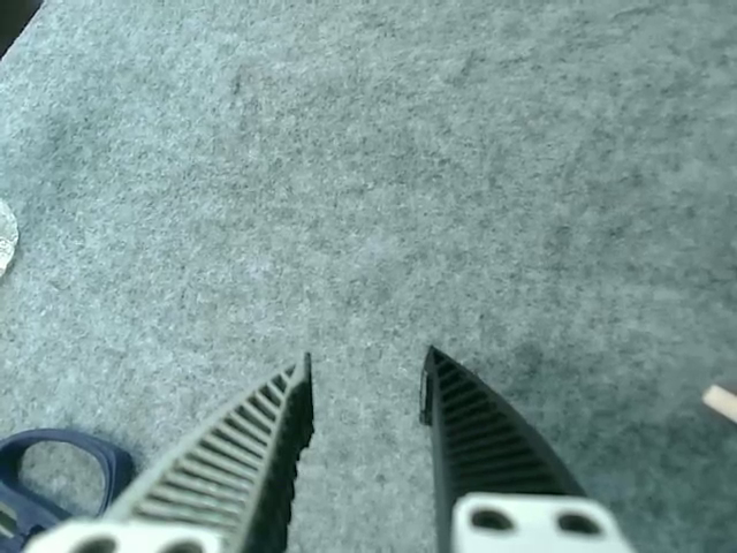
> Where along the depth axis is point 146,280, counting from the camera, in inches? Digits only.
9
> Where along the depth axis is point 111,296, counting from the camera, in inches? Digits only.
9
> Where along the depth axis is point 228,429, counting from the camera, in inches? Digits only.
4
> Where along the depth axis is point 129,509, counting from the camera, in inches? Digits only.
3
